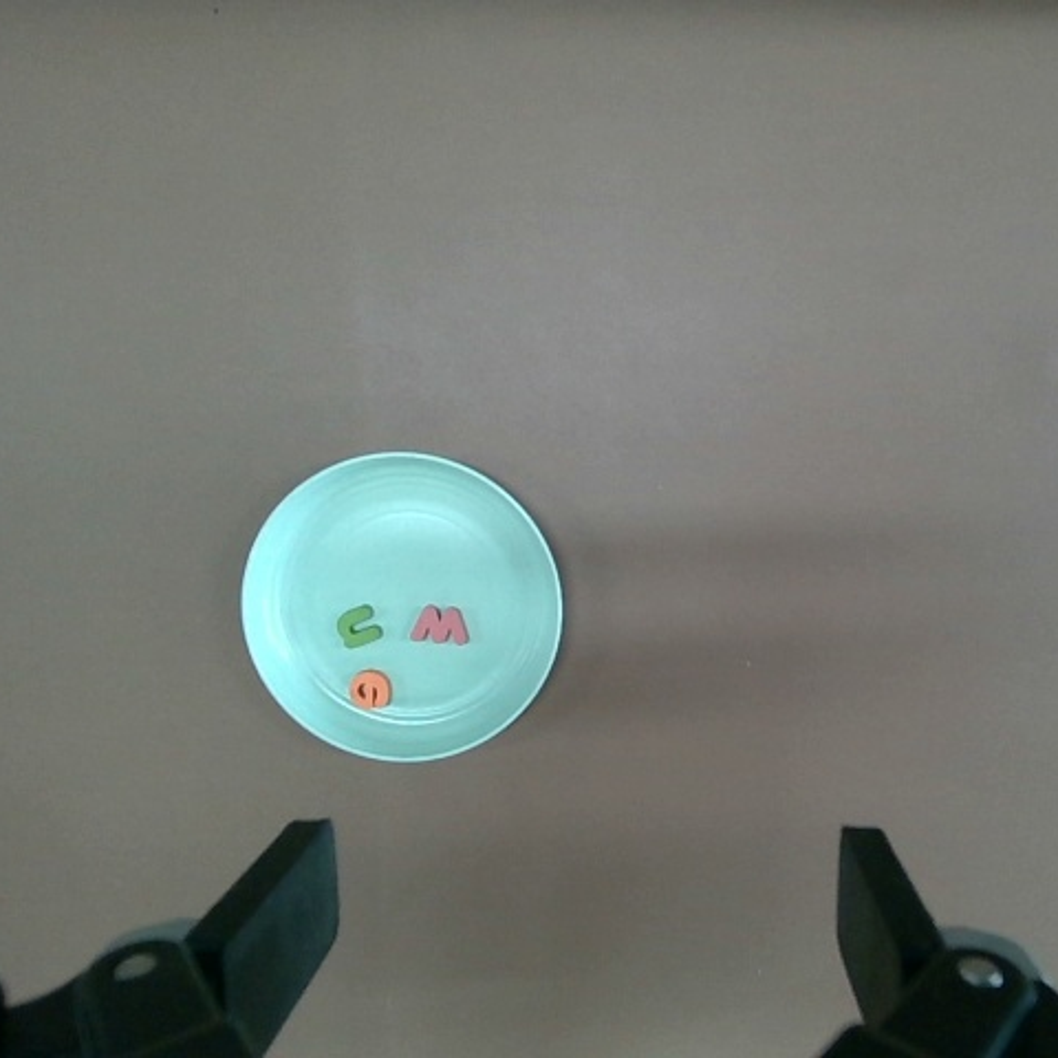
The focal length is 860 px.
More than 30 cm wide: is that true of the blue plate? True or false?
False.
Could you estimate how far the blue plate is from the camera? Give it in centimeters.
55.3
